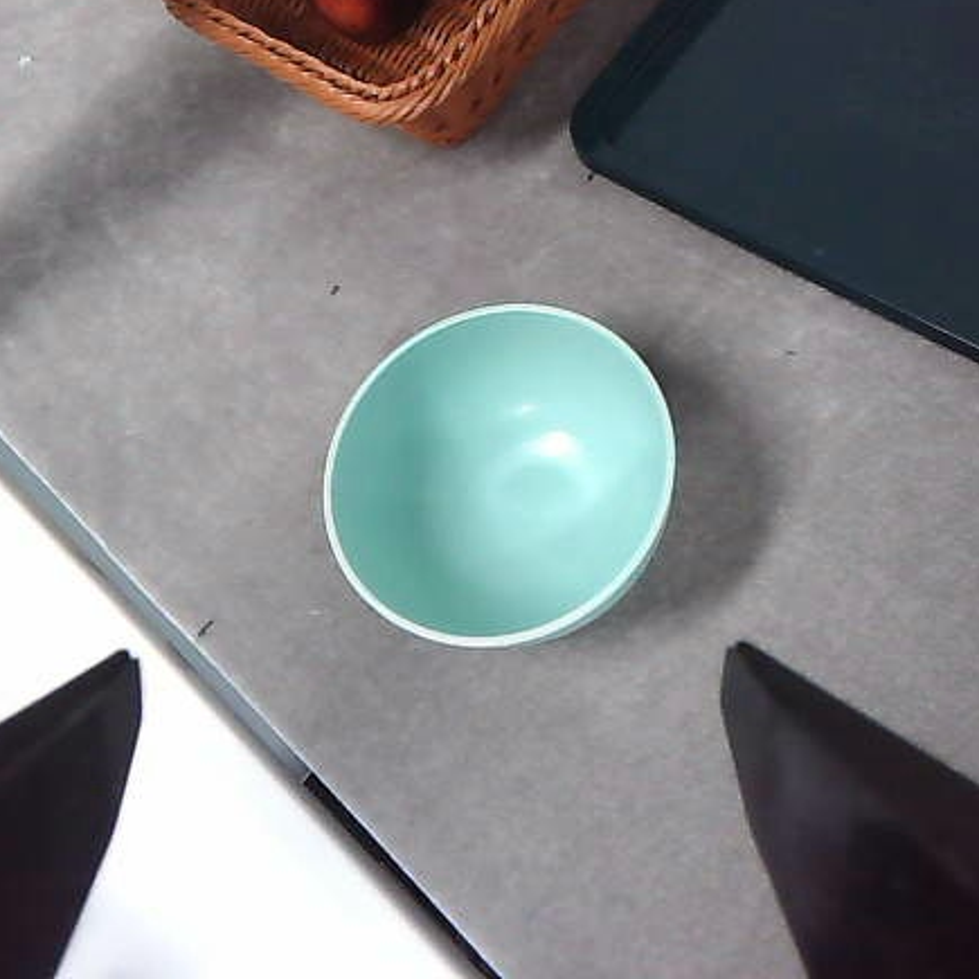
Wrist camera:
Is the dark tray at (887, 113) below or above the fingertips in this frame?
above
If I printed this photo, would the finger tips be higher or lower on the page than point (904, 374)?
lower
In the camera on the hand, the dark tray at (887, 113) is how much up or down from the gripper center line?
46 millimeters up
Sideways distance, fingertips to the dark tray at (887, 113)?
173 millimeters right
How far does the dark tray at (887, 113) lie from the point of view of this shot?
387 millimeters
